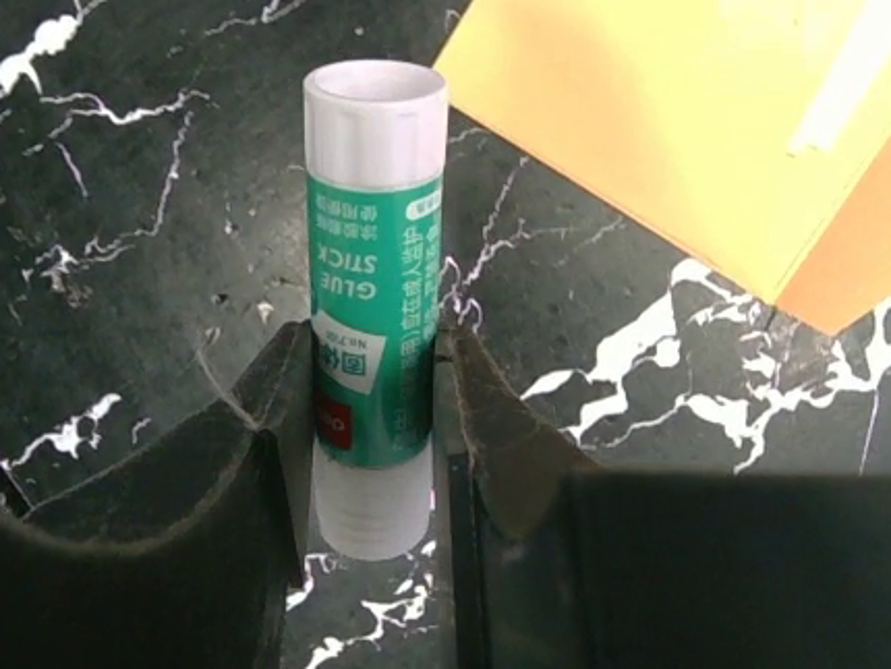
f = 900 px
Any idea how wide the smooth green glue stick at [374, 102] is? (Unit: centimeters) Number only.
2
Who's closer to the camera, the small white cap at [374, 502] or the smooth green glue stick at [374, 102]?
smooth green glue stick
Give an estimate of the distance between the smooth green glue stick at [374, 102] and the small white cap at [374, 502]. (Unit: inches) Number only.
3
